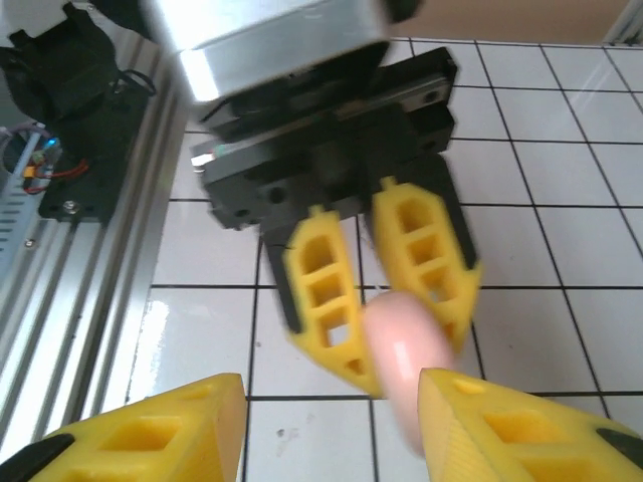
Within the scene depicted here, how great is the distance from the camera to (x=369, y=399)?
328mm

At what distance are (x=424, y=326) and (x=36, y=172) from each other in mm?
459

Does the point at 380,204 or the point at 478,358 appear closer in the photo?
the point at 380,204

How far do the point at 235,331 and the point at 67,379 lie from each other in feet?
0.46

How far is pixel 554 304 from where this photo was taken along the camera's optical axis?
1.248ft

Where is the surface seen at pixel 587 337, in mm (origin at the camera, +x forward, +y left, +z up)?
(365, -247, -86)

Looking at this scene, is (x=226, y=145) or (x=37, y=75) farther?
(x=37, y=75)

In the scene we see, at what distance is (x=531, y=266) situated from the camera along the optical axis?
15.77 inches

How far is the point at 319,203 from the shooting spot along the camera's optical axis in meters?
0.12

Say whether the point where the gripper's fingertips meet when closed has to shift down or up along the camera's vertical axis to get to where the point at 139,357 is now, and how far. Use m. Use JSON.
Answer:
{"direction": "down", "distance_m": 0.062}

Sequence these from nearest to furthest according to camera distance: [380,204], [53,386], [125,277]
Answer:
[380,204] < [53,386] < [125,277]

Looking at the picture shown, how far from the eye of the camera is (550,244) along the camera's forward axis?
41.5cm

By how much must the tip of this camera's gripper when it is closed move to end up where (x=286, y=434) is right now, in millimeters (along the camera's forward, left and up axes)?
(219, 29, -115)

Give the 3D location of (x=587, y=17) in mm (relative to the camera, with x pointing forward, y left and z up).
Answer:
(644, -435, 373)

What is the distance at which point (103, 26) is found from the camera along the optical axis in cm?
56.1

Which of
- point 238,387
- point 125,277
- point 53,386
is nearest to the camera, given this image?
point 238,387

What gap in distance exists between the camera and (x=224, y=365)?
33.6 cm

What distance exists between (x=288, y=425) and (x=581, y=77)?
605 millimetres

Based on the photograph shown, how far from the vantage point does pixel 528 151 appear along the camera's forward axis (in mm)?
483

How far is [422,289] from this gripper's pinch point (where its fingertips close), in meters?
0.05

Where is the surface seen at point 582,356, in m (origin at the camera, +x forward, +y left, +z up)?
(0.355, -0.236, -0.101)

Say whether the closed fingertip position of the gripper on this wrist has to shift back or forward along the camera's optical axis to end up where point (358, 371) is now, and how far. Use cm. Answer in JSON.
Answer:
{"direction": "forward", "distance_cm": 3.3}

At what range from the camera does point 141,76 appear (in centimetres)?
48.2

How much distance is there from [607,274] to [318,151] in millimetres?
403

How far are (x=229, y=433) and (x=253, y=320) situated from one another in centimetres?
28.1

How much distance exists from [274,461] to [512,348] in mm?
227

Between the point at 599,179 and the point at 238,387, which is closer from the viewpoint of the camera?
the point at 238,387
